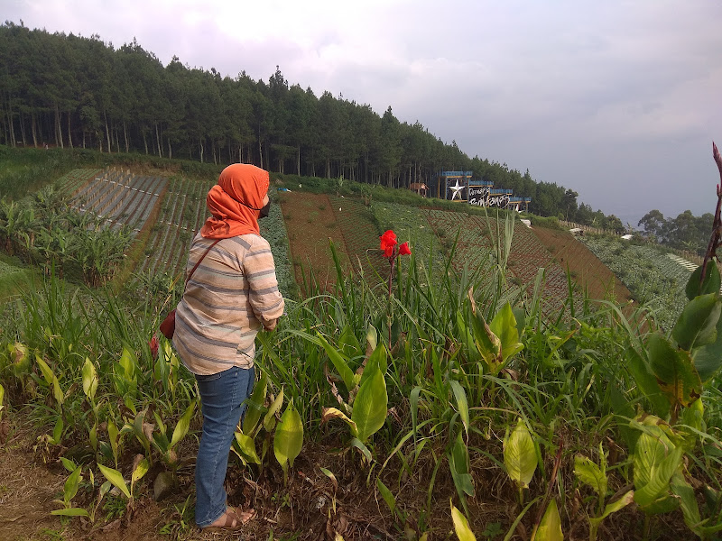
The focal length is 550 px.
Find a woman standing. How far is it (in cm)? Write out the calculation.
Location: (225, 325)
Endpoints: (211, 526), (238, 163)
Span in the image = sqrt((238 - 211)^2 + (526 - 163)^2) = 364 px
Actual span ≈ 156.5 cm
Depth = focal length * actual span / span in the image = 550 * 156.5 / 364 = 236.5 cm
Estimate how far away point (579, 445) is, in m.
2.10
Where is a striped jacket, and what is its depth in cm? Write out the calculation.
Location: (226, 304)
Endpoints: (202, 374), (249, 235)
Span in the image = sqrt((249 - 202)^2 + (374 - 235)^2) = 147 px
Actual span ≈ 62.7 cm
Depth = focal length * actual span / span in the image = 550 * 62.7 / 147 = 234.6 cm
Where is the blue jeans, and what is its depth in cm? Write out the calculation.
Location: (217, 436)
Endpoints: (203, 527), (230, 368)
Span in the image = sqrt((230 - 203)^2 + (527 - 368)^2) = 161 px
Actual span ≈ 69.4 cm
Depth = focal length * actual span / span in the image = 550 * 69.4 / 161 = 237.1 cm
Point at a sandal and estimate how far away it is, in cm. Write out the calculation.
Location: (232, 520)
Endpoints: (204, 531), (255, 511)
Span in the image = sqrt((255 - 204)^2 + (531 - 511)^2) = 55 px
Actual span ≈ 23.9 cm
Depth = focal length * actual span / span in the image = 550 * 23.9 / 55 = 239.0 cm
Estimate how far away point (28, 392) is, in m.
3.40
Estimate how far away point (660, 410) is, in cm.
197.5
